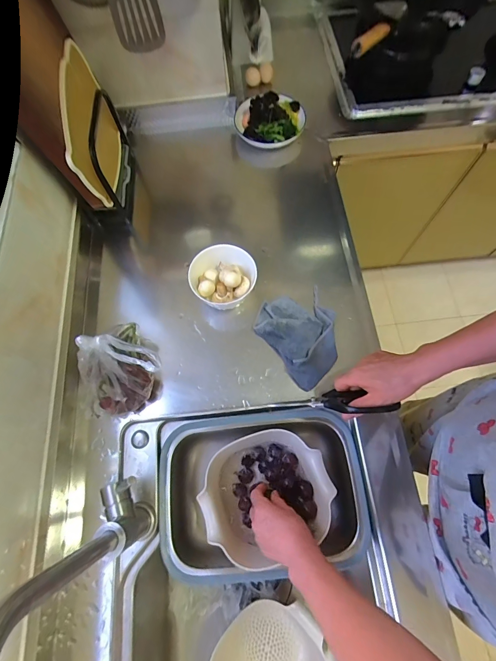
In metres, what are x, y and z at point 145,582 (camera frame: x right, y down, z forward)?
(-0.199, 0.488, 0.617)

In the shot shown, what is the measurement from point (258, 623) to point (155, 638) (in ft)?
0.643

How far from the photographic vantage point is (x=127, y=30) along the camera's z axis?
1.694 ft

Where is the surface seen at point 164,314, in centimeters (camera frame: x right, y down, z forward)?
(-28.2, -5.3, 107.3)

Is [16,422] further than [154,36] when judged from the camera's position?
No

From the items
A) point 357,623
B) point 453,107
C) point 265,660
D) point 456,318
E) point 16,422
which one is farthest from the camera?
point 456,318

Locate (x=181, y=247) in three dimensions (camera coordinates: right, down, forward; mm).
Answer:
(-225, -280, 1078)

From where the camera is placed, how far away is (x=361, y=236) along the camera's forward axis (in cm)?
130.4

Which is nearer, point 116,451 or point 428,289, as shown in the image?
point 116,451

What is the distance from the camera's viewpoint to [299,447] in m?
0.569

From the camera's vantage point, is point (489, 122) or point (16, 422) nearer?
point (16, 422)

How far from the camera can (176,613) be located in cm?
63.1

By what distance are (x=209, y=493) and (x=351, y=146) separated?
88.4cm

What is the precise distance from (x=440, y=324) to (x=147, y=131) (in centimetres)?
137.6

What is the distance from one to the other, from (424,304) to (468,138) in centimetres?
77.9

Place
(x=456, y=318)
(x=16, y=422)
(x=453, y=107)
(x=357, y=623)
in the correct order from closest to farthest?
(x=357, y=623)
(x=16, y=422)
(x=453, y=107)
(x=456, y=318)

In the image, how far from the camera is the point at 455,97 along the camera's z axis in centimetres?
84.7

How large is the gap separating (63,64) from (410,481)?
3.120 feet

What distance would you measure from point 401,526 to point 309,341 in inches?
14.37

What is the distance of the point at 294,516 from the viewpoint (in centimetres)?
48.3

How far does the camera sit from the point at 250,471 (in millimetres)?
601

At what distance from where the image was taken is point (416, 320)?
1452 mm

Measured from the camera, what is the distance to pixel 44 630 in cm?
47.1
